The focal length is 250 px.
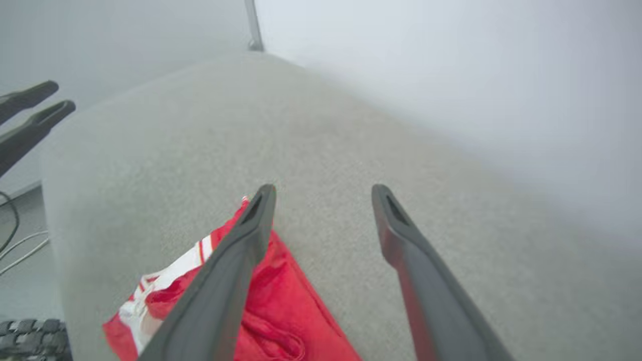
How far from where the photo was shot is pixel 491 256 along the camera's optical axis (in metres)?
0.25

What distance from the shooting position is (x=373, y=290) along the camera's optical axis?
22.8 cm

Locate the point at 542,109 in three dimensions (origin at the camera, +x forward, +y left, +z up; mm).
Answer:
(381, -359, 108)

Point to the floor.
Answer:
(33,284)

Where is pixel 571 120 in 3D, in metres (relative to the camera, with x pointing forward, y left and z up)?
(0.360, -0.387, 0.087)

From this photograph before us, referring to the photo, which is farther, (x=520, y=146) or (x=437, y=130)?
(x=437, y=130)

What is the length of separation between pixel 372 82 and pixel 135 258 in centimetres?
58.8

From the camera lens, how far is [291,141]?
0.37 m

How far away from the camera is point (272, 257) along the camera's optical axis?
0.24m

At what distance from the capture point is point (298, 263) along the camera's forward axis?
0.805 ft

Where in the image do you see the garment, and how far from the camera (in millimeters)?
(281, 286), 230 millimeters

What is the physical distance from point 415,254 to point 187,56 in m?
1.04

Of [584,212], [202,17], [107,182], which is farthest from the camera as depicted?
[202,17]

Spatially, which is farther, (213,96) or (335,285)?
(213,96)

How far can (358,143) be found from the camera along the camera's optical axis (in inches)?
14.47

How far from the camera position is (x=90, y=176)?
0.34m

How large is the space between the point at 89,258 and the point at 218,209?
0.500 ft

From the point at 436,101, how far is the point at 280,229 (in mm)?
436

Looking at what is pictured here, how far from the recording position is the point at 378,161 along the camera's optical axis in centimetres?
34.2
